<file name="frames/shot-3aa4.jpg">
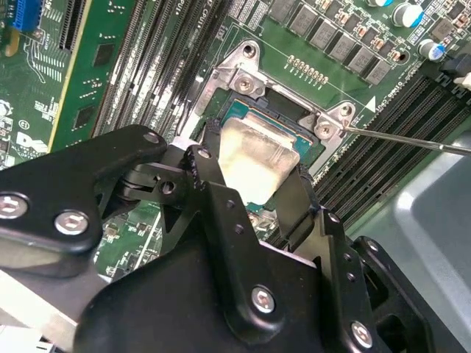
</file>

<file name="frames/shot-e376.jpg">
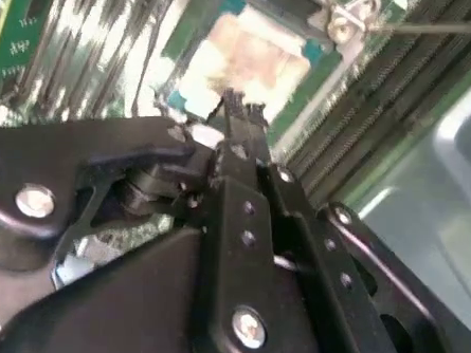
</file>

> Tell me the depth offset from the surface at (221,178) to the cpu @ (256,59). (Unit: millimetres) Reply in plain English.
The cpu @ (256,59) sits 64mm further back.
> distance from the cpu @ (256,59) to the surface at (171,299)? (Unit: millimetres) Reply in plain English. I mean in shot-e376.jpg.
Just about 117mm.
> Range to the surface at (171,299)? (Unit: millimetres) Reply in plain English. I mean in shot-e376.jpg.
I'd say 69mm.
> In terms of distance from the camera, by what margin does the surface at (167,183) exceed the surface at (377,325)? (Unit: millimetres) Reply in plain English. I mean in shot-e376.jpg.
I'd say 27mm.
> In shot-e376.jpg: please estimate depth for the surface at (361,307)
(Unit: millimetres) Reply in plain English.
I'd say 82mm.
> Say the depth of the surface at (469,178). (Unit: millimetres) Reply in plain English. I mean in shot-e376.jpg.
Around 174mm.
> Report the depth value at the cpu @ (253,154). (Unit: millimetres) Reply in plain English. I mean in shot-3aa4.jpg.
Somewhere near 144mm.
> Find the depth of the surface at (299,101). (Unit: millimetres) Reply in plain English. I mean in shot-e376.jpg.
It's about 182mm away.
